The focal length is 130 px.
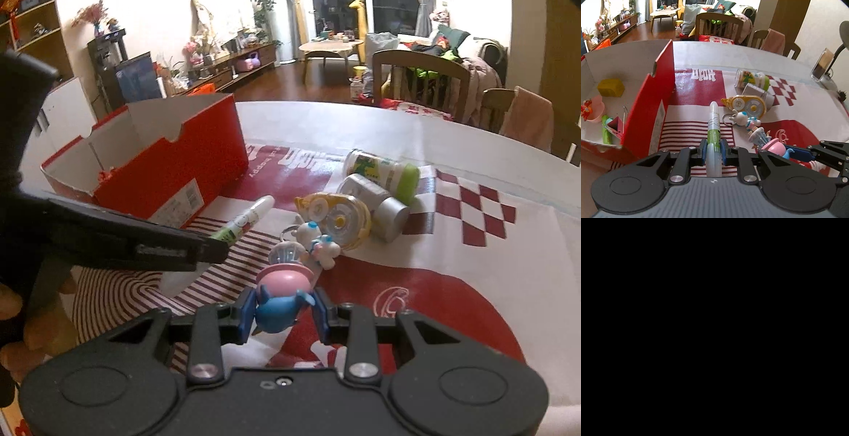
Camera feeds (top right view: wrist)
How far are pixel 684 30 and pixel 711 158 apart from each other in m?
2.503

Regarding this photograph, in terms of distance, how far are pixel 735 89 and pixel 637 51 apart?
0.246 meters

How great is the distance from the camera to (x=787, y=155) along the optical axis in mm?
135

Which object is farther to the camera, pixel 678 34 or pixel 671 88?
pixel 678 34

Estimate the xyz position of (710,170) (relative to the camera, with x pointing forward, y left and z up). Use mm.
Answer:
(119, 3, -59)

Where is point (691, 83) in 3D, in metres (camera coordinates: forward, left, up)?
(0.291, 0.052, 0.068)

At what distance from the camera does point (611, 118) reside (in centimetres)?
18.1

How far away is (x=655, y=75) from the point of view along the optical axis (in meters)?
0.153

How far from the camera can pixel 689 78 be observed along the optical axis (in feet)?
0.987

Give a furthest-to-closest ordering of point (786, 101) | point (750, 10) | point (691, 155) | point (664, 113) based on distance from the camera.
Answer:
point (750, 10)
point (786, 101)
point (664, 113)
point (691, 155)

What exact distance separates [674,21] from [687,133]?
142.83 inches

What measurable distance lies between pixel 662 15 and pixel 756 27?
2.161 metres

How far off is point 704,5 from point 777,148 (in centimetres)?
462.4

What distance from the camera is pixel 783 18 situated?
1431 millimetres

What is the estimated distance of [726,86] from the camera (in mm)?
301

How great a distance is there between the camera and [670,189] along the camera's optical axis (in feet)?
0.159

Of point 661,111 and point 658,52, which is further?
point 658,52

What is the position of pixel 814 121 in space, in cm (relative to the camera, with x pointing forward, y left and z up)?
(27.7, -29.3, -2.7)

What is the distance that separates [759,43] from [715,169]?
98.6cm

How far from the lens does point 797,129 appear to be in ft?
0.808

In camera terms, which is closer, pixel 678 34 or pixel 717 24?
pixel 717 24

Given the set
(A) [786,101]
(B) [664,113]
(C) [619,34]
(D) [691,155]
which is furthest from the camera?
(C) [619,34]

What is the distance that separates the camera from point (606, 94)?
0.222 meters
